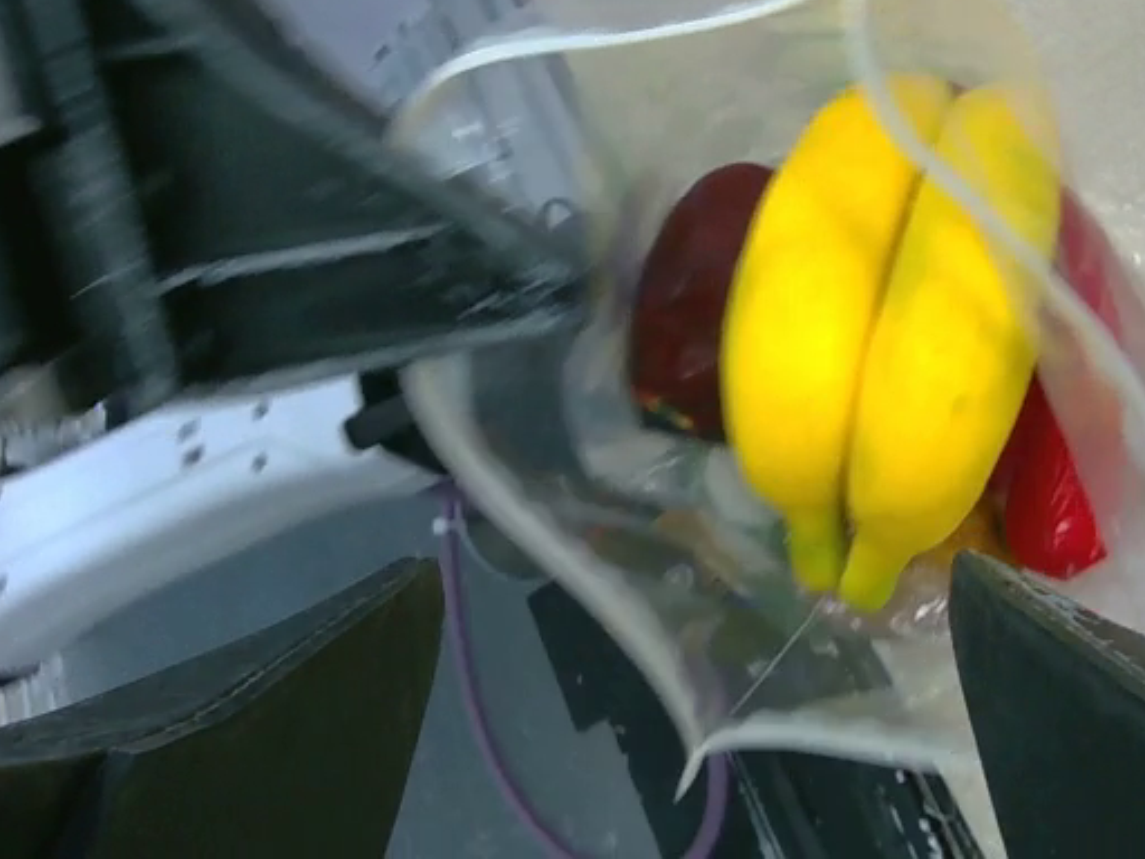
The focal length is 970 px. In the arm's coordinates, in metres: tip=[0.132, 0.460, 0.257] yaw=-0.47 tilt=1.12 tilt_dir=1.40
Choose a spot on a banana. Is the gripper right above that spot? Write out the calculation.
Banana: pixel (826, 231)
Going straight down, the gripper lands at: (1034, 604)
Offset right in the picture ≈ -0.004 m
Offset up in the picture ≈ 0.083 m
Picture right, in the arm's axes = (cos(yaw), sin(yaw)) = (cos(-0.47), sin(-0.47)) = (0.892, -0.453)
Picture up, in the arm's axes = (-sin(yaw), cos(yaw)) = (0.453, 0.892)
Move = offset right · picture right + offset up · picture up = -0.004 · (0.892, -0.453) + 0.083 · (0.453, 0.892) = (0.034, 0.076) m
Target = tip + move = (0.132, 0.460) + (0.034, 0.076) = (0.166, 0.536) m
Length of the move = √(0.034² + 0.076²) = 0.083 m
Lined up (within 0.02 m)? 0.083 ≥ 0.02, so no
